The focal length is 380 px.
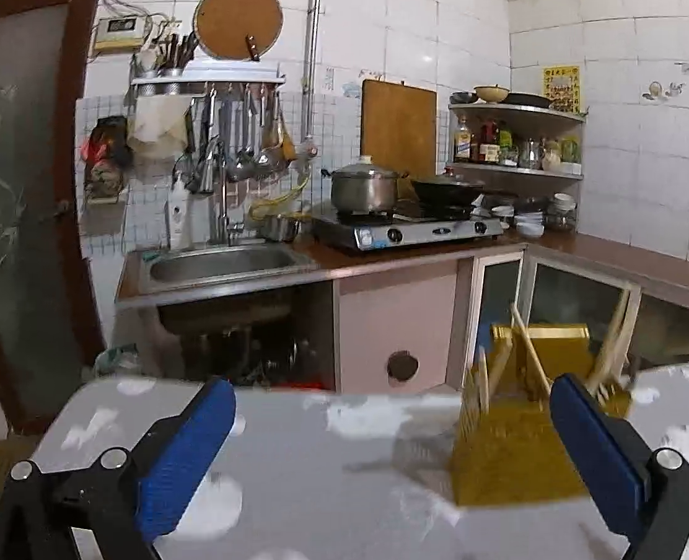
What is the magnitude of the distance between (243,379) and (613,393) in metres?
1.441

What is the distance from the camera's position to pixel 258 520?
1.002 ft

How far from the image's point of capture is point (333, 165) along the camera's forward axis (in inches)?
64.43

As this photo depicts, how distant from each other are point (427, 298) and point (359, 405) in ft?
3.161

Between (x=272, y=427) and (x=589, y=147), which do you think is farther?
(x=589, y=147)

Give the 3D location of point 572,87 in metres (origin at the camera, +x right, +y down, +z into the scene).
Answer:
(1.238, -1.083, 1.654)

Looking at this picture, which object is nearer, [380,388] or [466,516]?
[466,516]

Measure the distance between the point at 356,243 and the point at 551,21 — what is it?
1872 millimetres

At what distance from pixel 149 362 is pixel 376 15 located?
171.5 centimetres

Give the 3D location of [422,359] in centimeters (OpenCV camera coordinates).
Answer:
(30.3, 31.6, 147.1)

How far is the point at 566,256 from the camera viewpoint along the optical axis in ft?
4.417

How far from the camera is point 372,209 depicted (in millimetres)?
1335

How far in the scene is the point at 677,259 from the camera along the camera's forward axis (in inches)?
51.20

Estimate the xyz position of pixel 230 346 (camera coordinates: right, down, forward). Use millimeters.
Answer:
(-430, 247, 1376)

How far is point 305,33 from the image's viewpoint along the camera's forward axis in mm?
1397

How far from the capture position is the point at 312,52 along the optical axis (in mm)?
1419

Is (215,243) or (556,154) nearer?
(215,243)

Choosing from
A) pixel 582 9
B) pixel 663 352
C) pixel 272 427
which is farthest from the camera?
pixel 582 9

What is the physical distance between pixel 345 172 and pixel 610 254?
1159 millimetres

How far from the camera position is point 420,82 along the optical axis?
1731 mm

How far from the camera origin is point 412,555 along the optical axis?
0.878ft

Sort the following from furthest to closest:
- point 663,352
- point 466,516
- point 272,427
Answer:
point 663,352 > point 272,427 > point 466,516

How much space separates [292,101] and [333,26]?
411 mm
